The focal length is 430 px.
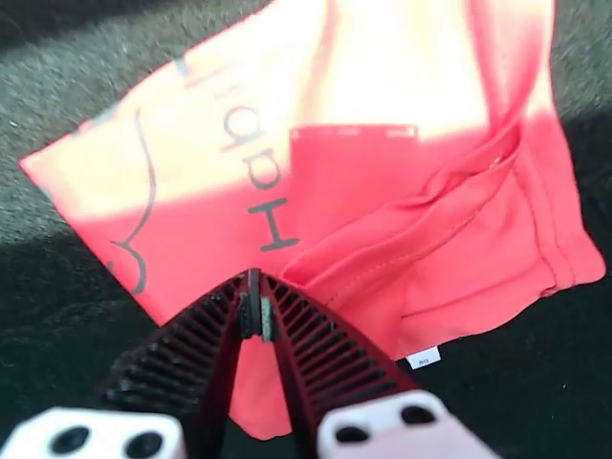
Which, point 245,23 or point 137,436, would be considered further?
point 245,23

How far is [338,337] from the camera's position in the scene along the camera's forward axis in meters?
0.10

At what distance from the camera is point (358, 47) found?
0.480ft

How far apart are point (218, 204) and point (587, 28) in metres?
0.14

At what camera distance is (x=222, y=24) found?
144 mm

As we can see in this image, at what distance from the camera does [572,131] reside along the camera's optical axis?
15.7 centimetres

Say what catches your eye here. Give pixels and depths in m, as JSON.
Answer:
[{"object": "white tag", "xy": [421, 360], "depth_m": 0.192}]

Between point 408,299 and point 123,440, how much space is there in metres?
0.12

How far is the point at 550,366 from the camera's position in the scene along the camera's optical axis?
196mm

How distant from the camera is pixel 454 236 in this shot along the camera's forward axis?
0.533ft

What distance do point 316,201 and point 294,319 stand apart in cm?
6.0

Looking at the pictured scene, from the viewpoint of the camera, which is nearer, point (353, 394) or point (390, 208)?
point (353, 394)

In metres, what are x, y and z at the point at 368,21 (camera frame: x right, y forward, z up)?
(0.024, 0.143, 0.066)

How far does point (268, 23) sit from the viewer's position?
0.470 feet

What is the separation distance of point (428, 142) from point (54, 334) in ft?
0.58

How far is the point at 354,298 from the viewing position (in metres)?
0.16

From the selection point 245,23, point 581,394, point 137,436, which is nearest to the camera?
point 137,436

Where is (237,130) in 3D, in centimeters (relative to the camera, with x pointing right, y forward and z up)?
(-2.0, 15.3, 3.3)
